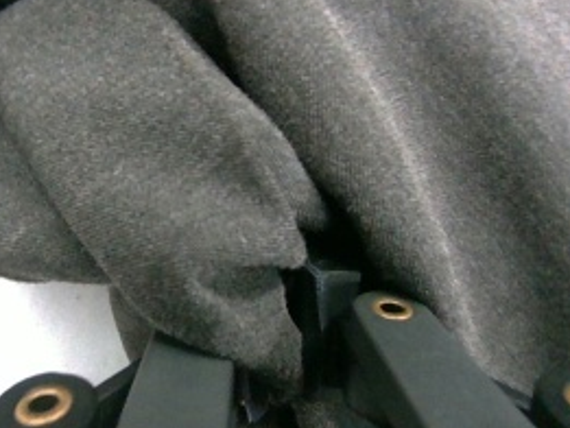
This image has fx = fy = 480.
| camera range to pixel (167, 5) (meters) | 0.074 |
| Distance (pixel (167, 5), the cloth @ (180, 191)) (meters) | 0.031 |
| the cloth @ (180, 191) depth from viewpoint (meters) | 0.069 |
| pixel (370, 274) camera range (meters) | 0.083 |
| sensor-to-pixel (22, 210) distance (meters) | 0.075 |
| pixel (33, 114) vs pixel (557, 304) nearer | pixel (33, 114) |
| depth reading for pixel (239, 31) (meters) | 0.073 |
